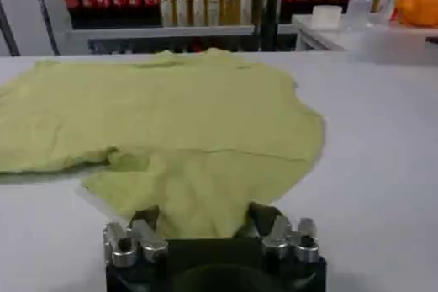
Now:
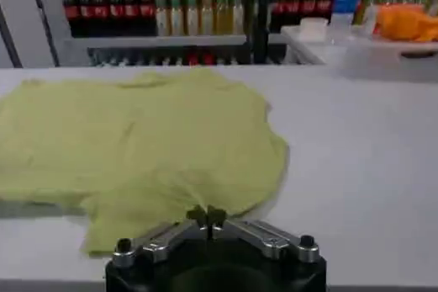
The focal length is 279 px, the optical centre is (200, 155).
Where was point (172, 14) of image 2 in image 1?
[177, 3]
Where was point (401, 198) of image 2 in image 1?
out of view
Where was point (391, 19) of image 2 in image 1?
[411, 4]
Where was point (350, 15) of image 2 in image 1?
[370, 0]
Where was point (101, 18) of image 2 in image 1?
[103, 7]
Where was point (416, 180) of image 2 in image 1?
out of view
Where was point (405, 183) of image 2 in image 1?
out of view
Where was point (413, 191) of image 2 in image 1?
out of view
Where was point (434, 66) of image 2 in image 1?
out of view
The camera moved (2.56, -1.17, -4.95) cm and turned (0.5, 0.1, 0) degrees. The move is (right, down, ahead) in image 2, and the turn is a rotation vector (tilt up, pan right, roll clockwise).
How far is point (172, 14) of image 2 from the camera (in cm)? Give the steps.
Same point in image 1: (177, 3)
Lens distortion: small
With the camera's turn undone = (177, 3) rotated by (-0.5, -0.1, 0) degrees = (177, 6)
Parallax in y = 6 − 14 = -8 px, too small to triangulate
Estimated depth ≈ 130.7 cm
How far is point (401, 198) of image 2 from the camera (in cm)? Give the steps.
Same point in image 1: out of view, so can't triangulate
Estimated depth ≈ 29.8 cm
